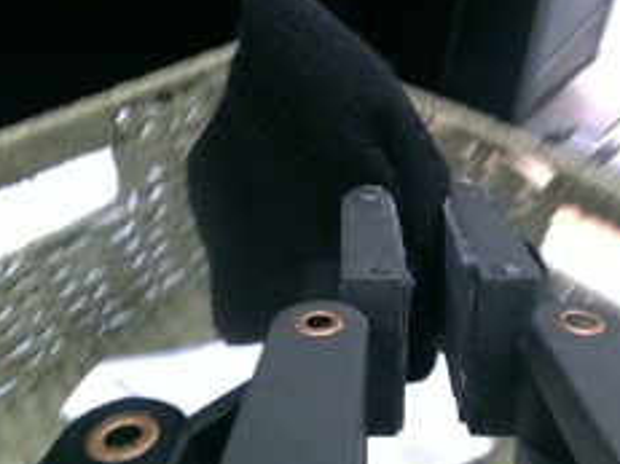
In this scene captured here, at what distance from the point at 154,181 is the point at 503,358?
207 millimetres

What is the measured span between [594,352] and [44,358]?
251 mm

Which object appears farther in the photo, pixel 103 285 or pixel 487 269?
pixel 103 285

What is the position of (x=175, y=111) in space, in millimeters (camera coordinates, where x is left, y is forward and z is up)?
(55, 248, 51)

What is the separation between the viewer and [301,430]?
0.185 ft

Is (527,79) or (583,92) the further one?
(583,92)

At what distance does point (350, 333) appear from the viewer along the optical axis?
0.070m

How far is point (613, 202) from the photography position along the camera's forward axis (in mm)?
179

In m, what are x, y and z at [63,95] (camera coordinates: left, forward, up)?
(0.447, 1.100, 0.252)

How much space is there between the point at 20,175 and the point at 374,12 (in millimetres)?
1279

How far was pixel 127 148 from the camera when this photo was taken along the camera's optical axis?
0.797 ft

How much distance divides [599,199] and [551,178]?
0.057ft

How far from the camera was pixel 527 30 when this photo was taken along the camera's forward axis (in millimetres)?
1314

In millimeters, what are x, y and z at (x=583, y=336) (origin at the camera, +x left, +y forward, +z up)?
(-32, 66, -12)

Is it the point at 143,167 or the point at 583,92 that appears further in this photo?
the point at 583,92

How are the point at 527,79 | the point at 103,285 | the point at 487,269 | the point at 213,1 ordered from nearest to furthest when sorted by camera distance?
1. the point at 487,269
2. the point at 103,285
3. the point at 213,1
4. the point at 527,79

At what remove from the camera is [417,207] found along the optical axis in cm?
10.5

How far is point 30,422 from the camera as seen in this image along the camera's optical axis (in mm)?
251

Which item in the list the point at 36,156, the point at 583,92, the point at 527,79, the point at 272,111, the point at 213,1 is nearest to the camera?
the point at 272,111

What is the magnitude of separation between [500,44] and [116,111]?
1287 mm

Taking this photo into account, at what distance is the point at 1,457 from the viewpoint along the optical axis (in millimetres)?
241

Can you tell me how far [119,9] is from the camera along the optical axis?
1109 millimetres

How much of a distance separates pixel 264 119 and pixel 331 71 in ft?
0.069
